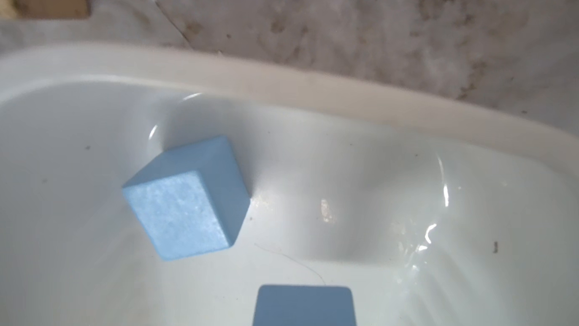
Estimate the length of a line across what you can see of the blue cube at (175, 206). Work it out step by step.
Actual size ≈ 3.9 cm
Endpoints: (138, 220), (244, 182)
Size in the image = √((244 - 138)² + (220 - 182)²) = 113 px
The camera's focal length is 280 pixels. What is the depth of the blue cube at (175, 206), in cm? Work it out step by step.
Distance from the camera = focal length · actual size / size in the image = 280 · 3.9 / 113 = 9.7 cm
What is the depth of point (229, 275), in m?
0.145
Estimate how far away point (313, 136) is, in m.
0.115
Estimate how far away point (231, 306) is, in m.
0.155
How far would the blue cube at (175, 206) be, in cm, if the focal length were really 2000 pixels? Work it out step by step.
Distance from the camera = focal length · actual size / size in the image = 2000 · 3.9 / 113 = 69.0 cm
